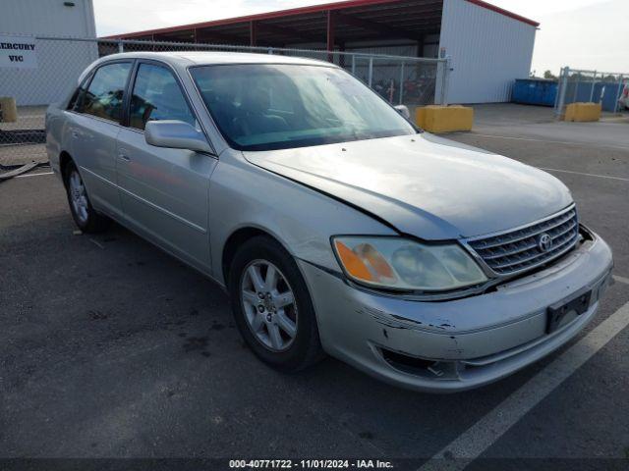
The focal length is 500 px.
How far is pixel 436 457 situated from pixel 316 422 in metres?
0.55

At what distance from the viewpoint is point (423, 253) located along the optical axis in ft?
6.89

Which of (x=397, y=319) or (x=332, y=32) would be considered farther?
(x=332, y=32)

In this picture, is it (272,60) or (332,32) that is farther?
(332,32)

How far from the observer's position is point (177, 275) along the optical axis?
3961 mm

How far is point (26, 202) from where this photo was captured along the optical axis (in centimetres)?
598

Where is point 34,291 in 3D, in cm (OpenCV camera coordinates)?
(-203, 41, 364)

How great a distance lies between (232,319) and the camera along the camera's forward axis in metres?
3.28

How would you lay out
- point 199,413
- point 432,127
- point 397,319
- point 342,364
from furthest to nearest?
1. point 432,127
2. point 342,364
3. point 199,413
4. point 397,319

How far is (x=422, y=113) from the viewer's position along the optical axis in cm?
1389

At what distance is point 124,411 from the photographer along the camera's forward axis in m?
2.38

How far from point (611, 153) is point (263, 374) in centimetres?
1066

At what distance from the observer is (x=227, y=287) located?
2.91m

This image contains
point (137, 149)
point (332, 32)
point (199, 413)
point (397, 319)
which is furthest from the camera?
point (332, 32)

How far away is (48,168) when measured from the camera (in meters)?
8.07

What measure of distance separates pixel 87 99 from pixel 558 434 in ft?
14.6

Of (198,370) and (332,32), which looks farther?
(332,32)

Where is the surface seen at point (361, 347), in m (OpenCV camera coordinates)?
(0.20, 0.48, 2.14)

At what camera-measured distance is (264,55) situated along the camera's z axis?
384 cm

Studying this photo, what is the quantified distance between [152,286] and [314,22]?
3200cm

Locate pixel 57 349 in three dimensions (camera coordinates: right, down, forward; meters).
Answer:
(-1.48, 0.66, 2.89)

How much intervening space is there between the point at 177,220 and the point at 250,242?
31.9 inches

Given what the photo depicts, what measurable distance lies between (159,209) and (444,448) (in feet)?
7.46
